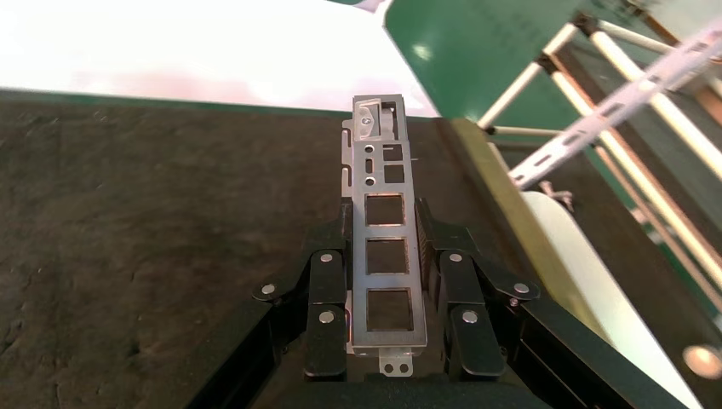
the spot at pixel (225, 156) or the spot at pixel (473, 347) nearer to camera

spot at pixel (473, 347)

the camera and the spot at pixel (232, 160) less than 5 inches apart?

no

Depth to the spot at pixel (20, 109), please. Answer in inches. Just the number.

8.3

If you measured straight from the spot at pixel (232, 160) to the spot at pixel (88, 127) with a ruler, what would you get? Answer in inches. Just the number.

3.4

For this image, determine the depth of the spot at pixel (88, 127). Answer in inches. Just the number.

8.8

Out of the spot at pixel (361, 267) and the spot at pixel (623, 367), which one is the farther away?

spot at pixel (361, 267)

